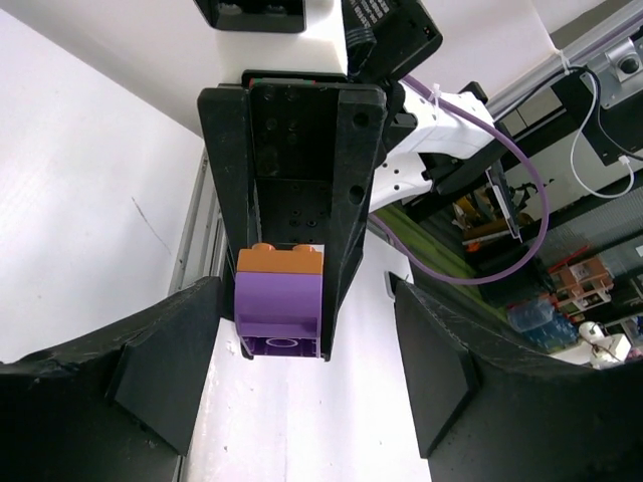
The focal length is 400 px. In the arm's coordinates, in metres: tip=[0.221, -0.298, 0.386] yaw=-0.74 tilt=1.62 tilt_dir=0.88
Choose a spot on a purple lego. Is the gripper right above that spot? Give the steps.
Purple lego: at (279, 314)
Where the gripper would land: (305, 288)
Gap right in the image ≈ -0.005 m
Gap up in the image ≈ -0.010 m
Image right, in the arm's axes = (cos(yaw), sin(yaw)) = (cos(-0.74), sin(-0.74)) = (0.738, -0.674)
Image up, in the arm's axes = (-sin(yaw), cos(yaw)) = (0.674, 0.738)
Move = gap right × image right + gap up × image up = -0.005 × (0.738, -0.674) + (-0.010) × (0.674, 0.738) = (-0.010, -0.004) m
Target = tip + move = (0.221, -0.298) + (-0.010, -0.004) = (0.211, -0.302) m
Length of the move = √((-0.010)² + (-0.004)²) = 0.011 m
Lined up (within 0.02 m)? 0.011 < 0.02, so yes
